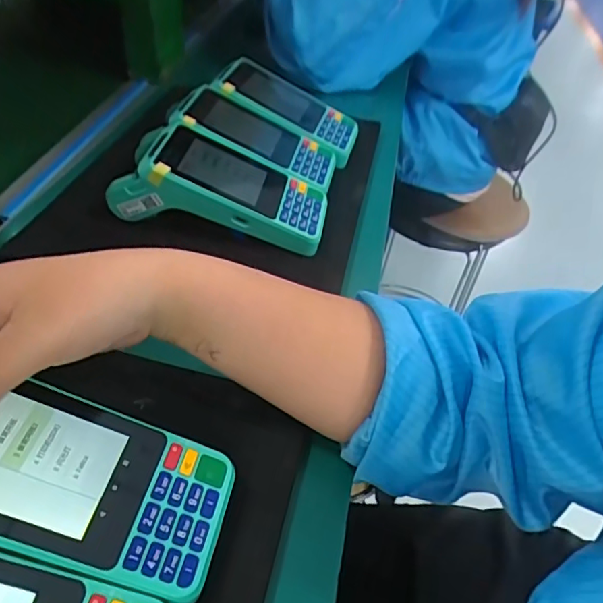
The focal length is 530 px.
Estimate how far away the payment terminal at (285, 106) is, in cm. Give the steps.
Edge pixels: (227, 67), (352, 148)
Real span ≈ 16.0 cm
Span in pixels = √((352 - 227)² + (148 - 67)²) = 149 px
Distance from the camera = focal length · real span / span in pixels = 530 · 16.0 / 149 = 56.9 cm
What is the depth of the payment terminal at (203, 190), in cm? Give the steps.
Edge pixels: (111, 182), (324, 222)
Real span ≈ 18.2 cm
Span in pixels = √((324 - 111)² + (222 - 182)²) = 217 px
Distance from the camera = focal length · real span / span in pixels = 530 · 18.2 / 217 = 44.5 cm
